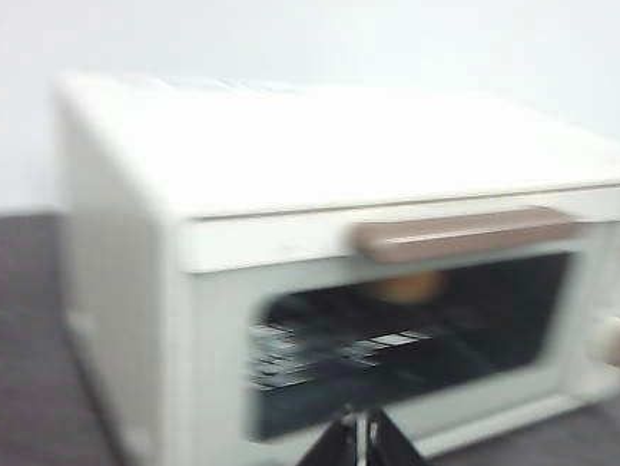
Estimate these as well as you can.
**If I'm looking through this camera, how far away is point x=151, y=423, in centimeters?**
31.3 centimeters from the camera.

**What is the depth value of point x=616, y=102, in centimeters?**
Around 97.3 centimeters.

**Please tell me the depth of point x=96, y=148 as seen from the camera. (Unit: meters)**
Maybe 0.340 meters.

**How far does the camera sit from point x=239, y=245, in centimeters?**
Around 27.7 centimeters.

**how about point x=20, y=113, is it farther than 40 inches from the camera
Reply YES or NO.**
NO

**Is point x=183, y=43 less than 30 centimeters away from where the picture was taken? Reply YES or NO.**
NO

